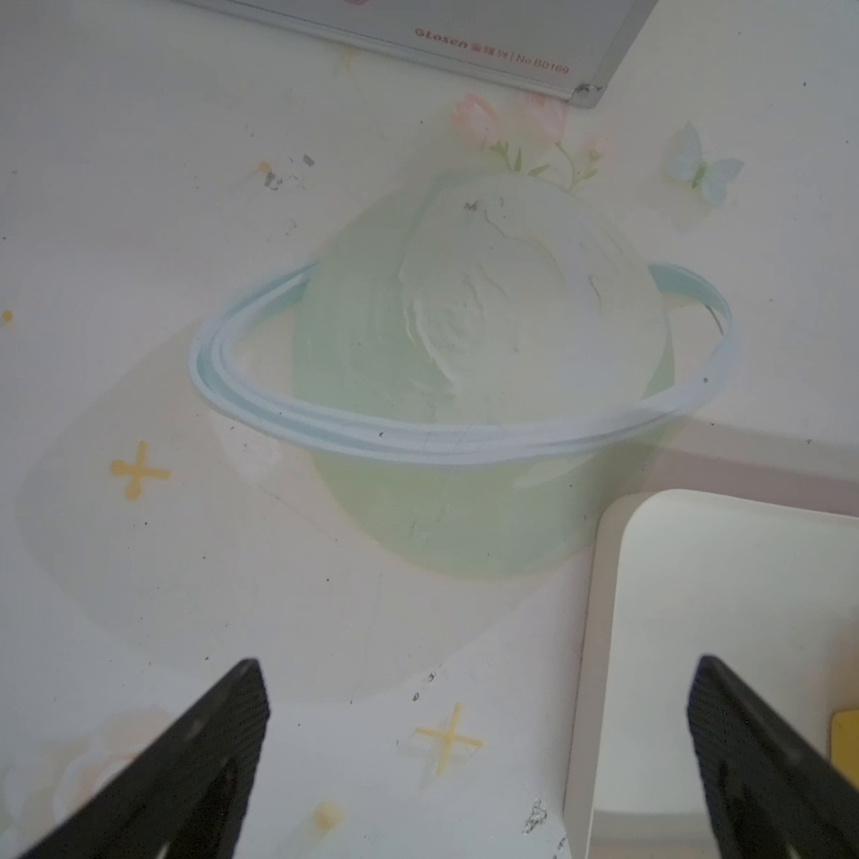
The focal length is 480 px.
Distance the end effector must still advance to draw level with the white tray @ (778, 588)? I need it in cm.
13.5 centimeters.
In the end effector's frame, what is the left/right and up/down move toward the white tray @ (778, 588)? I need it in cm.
Right: 16.3 centimeters, then down: 11.2 centimeters.
